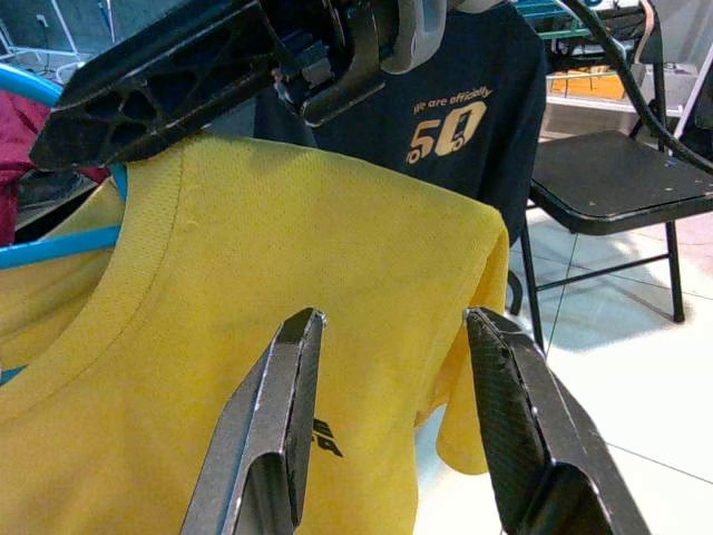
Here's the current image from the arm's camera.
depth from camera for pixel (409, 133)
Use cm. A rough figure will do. 58
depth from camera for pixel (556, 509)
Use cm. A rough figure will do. 7
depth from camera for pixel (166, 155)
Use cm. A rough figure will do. 14
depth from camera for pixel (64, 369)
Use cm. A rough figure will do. 16
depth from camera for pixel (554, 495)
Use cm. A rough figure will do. 7
